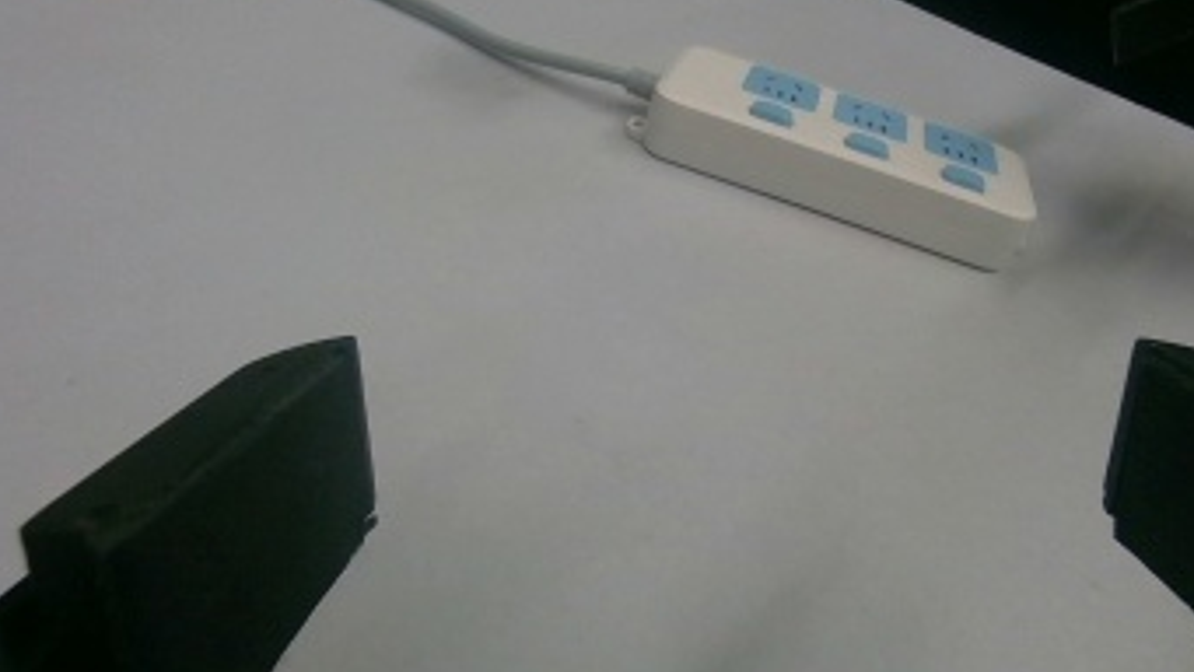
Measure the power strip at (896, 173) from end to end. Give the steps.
Real size ≈ 16.3 cm
Edges: (654, 90), (1032, 220)
Apparent size = √((1032 - 654)² + (220 - 90)²) = 400 px
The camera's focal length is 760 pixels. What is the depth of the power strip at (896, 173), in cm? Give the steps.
Depth = focal length · real size / apparent size = 760 · 16.3 / 400 = 31.0 cm
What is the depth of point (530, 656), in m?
0.164
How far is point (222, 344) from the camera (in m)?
0.208
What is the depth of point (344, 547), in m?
0.083
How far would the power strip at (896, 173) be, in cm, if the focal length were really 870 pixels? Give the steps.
Depth = focal length · real size / apparent size = 870 · 16.3 / 400 = 35.5 cm
